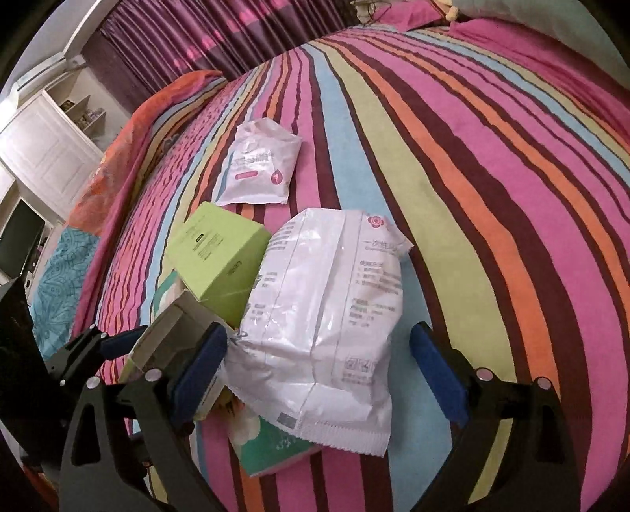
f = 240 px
Is pixel (312, 230) farther from the camera than the striped bedspread near (473, 158), or is it the other way around? Answer in a sentence. -> My answer is the striped bedspread near (473, 158).
Is pixel (268, 63) farther from the camera than pixel (475, 207), or is it the other way around? Answer in a sentence. -> My answer is pixel (268, 63).
Is pixel (423, 379) farther from the camera than pixel (159, 107), or is it the other way around? Answer in a sentence. -> My answer is pixel (159, 107).
Is pixel (236, 403) farther from the camera than pixel (217, 237), or is it the other way around? Answer in a sentence. -> My answer is pixel (217, 237).
In this picture, how far from the camera is the white plastic bag near (327, 315)? A rough figure will do. Answer in a sentence. -> I'd estimate 9 centimeters.
Between the striped bedspread near (473, 158) and the white plastic bag near (327, 315), what's the distance? A rough figure will do. Tell me briefly. -> 16 centimeters
Estimate how far pixel (236, 403) lies from pixel (217, 237) in the physical scene. A rough figure will do. Tell me briefly. -> Roughly 10 centimeters in a straight line.
Not the pixel distance, the real one: how far is pixel (159, 107) from pixel (423, 379)? A rough figure will do. Tell me briefly. -> Best guess: 99 centimeters.
